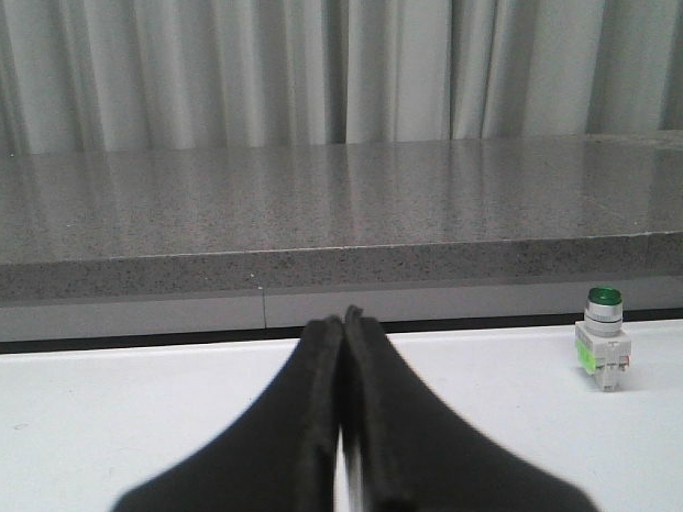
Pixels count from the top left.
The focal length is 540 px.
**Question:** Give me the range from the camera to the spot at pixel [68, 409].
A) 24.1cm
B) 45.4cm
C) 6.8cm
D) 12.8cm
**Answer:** B

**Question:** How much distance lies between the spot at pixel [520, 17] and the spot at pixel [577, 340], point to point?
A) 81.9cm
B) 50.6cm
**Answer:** A

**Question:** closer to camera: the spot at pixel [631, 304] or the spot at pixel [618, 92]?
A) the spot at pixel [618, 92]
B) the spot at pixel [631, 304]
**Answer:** B

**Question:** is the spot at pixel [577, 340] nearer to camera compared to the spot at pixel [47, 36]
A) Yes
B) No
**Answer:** A

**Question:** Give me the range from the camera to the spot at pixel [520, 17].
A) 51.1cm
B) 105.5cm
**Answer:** B

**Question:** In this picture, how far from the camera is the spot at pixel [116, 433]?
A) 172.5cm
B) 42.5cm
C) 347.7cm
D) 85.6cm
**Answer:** B

